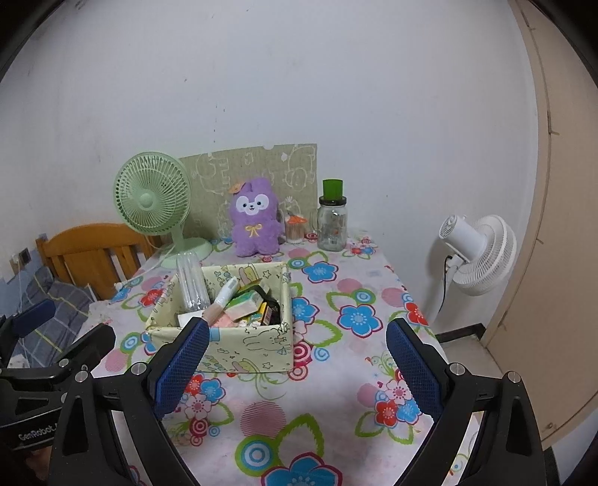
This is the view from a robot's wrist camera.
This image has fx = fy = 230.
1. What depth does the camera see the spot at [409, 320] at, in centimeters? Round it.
37 centimeters.
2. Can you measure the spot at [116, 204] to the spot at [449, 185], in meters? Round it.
1.03 meters.
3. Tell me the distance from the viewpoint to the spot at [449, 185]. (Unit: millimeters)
666 millimeters.
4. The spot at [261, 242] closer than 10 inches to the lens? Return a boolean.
False
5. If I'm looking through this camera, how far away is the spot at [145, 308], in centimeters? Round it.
42 centimeters.
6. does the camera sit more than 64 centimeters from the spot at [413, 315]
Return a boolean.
False
